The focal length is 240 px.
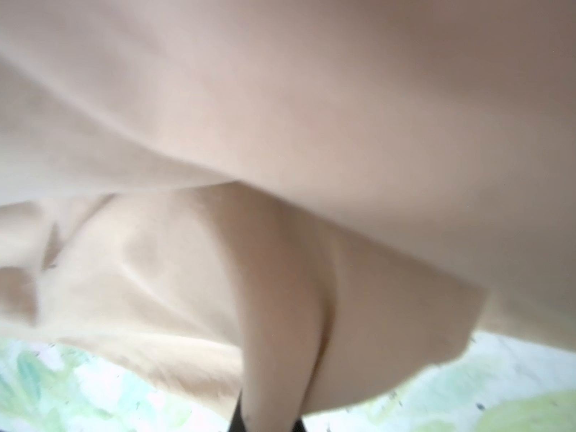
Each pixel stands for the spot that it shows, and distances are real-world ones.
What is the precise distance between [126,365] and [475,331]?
0.20 meters

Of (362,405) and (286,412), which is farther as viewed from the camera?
(362,405)

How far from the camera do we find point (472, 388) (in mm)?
118

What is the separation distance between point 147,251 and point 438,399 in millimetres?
156

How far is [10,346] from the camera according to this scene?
0.18m

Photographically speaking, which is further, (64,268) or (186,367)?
(186,367)

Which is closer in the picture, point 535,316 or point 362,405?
point 535,316

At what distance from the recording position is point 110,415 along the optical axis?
179 mm

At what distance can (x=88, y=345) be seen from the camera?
0.505 feet

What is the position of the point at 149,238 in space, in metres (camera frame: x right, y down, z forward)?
(-0.062, 0.010, 0.103)

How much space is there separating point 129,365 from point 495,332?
0.21 meters

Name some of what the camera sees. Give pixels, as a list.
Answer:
- beige garment (301, 112)

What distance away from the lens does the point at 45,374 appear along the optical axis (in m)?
0.18

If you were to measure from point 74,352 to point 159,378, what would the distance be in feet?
0.25

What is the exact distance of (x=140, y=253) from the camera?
10.6 cm

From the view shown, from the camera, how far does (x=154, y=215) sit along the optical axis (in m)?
0.10

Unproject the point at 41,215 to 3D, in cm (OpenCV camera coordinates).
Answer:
(-12.7, 0.0, 11.3)

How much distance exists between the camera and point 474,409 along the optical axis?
12.1cm
